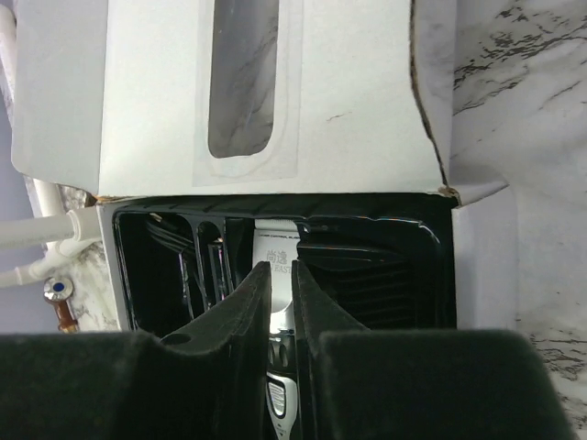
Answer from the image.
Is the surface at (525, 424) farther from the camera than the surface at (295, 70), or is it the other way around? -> surface at (295, 70)
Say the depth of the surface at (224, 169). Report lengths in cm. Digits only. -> 16.8
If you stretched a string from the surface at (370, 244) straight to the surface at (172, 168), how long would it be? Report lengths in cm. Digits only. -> 12.2
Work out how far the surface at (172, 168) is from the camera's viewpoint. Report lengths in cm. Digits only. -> 19.8
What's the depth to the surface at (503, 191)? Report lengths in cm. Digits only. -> 12.8
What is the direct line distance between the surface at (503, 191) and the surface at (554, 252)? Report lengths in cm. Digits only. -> 3.5
